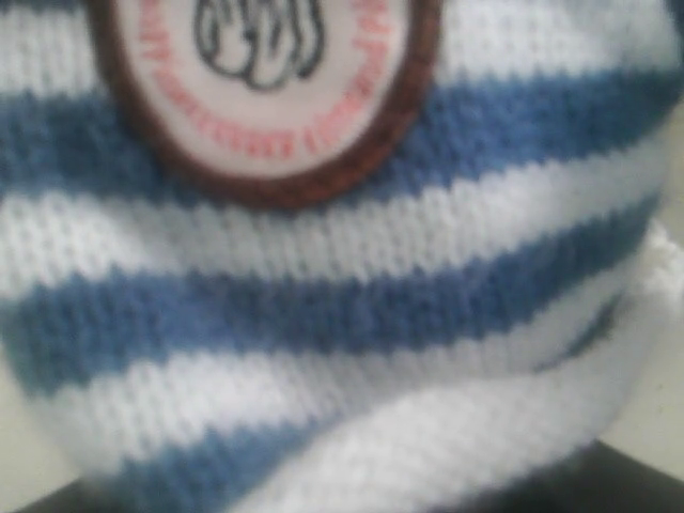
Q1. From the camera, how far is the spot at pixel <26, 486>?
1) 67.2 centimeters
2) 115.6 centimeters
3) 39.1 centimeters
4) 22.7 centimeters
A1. 4

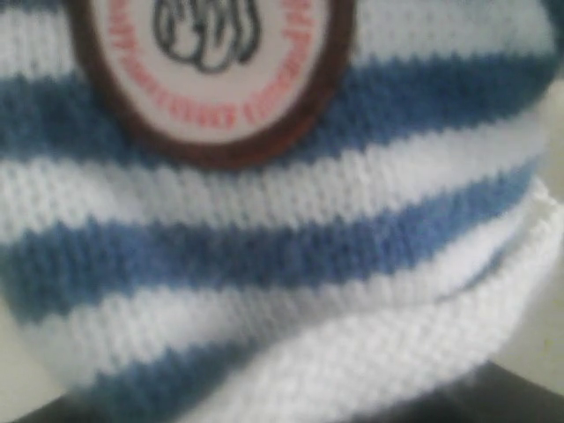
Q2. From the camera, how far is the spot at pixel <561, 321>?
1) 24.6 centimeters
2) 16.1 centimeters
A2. 2

